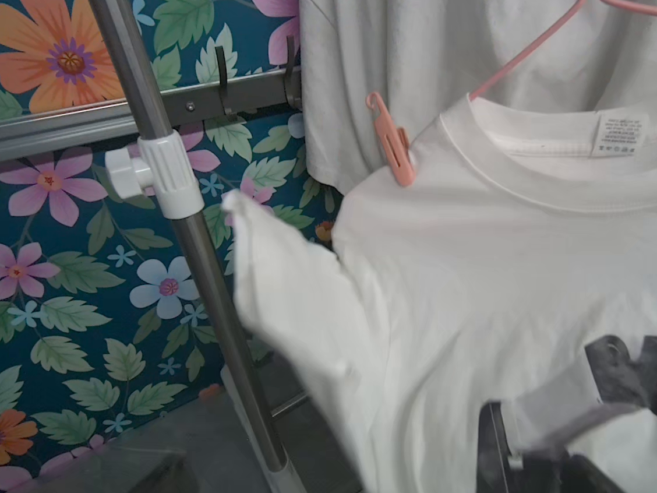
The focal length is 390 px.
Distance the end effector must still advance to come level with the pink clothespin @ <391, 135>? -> Estimated 0.253 m.
